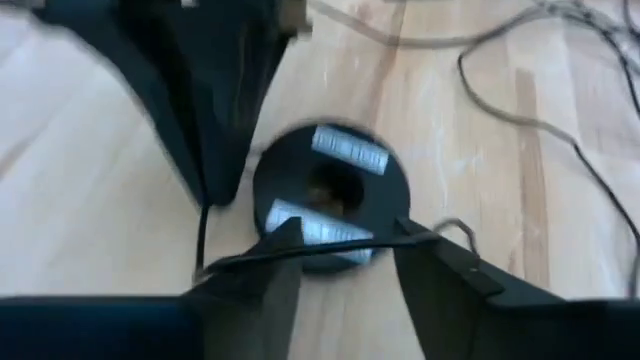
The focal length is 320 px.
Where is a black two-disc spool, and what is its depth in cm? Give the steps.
Pixel: (330, 179)
Endpoints: (253, 187), (403, 173)
Size in the image = sqrt((403 - 253)^2 + (187 - 173)^2) = 151 px
Real size: about 6.6 cm
Distance from the camera = focal length * real size / size in the image = 320 * 6.6 / 151 = 14.0 cm
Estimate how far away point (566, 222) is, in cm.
18.2
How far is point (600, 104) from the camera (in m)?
0.23
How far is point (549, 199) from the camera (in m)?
0.19
